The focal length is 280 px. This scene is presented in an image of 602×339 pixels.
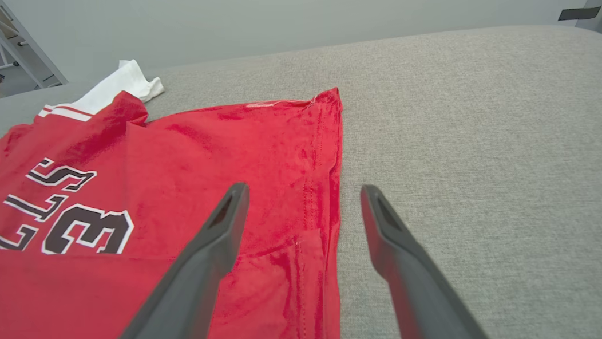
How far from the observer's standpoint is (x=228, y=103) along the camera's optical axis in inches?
11.68

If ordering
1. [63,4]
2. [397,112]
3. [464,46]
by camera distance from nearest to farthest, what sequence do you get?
[397,112] → [464,46] → [63,4]

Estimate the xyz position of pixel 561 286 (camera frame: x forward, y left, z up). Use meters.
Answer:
(0.145, -0.136, -0.061)

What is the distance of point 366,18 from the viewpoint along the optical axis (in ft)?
1.758

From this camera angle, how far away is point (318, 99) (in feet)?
0.850

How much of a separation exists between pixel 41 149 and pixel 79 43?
526mm

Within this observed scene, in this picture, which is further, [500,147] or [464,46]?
[464,46]

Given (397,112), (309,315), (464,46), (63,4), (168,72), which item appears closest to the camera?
(309,315)

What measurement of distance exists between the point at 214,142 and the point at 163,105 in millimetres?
117

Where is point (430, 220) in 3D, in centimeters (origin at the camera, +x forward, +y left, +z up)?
(17.9, -8.1, -3.2)

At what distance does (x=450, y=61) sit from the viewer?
0.299 meters

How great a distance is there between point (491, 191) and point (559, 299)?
2.71 inches

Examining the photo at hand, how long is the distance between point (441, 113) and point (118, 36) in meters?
0.701

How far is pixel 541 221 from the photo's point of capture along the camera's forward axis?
169 millimetres

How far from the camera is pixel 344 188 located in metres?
0.203

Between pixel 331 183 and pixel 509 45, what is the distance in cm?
28.3

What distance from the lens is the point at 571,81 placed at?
0.831 feet

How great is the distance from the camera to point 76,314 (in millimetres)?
168

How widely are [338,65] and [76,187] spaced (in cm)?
29.3

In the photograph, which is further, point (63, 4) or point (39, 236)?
point (63, 4)

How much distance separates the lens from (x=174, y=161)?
0.244 m

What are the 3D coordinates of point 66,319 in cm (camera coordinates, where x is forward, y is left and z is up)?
(16.7, 14.7, -9.4)

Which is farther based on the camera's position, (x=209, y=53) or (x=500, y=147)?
(x=209, y=53)
